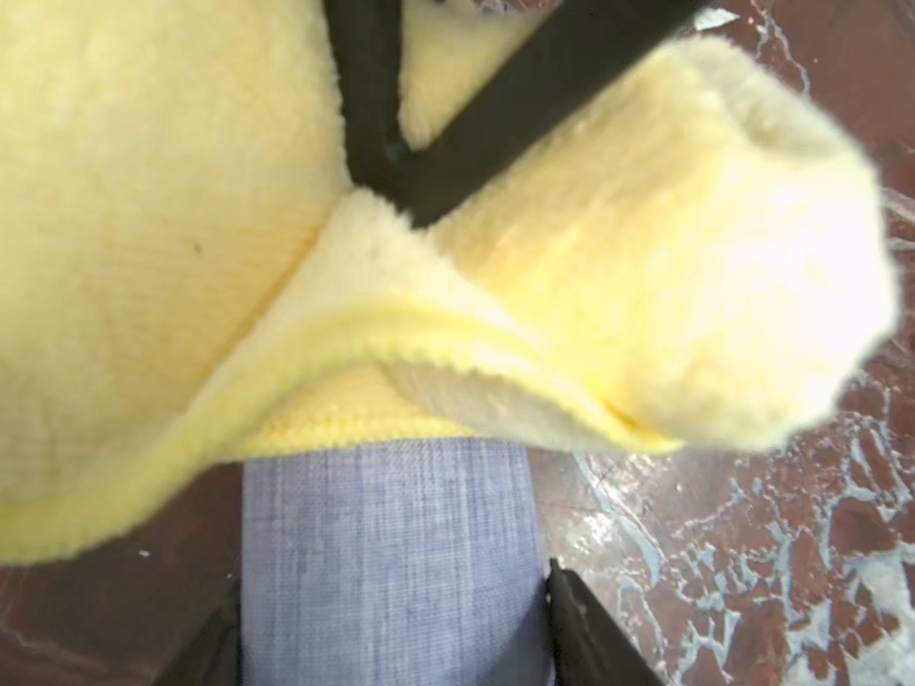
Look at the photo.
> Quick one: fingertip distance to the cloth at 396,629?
Around 0.9 inches
